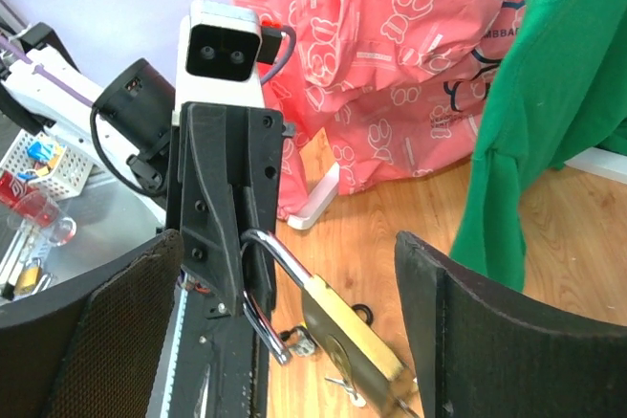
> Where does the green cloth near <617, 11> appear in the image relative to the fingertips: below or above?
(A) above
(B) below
A
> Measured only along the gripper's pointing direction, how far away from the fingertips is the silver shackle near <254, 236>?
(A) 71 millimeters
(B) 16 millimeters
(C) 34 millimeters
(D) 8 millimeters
C
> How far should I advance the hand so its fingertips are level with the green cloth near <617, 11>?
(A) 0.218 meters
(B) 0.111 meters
A
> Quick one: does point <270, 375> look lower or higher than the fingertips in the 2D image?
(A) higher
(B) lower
B
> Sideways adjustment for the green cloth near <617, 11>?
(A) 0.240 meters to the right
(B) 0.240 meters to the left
A
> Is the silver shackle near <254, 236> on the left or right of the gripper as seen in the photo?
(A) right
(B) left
B
